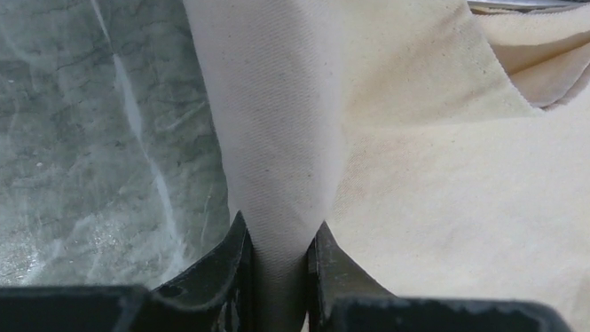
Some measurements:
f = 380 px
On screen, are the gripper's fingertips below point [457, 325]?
No.

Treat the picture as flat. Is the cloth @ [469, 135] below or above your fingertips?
Above.

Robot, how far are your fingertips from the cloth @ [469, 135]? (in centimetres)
11.7 cm.

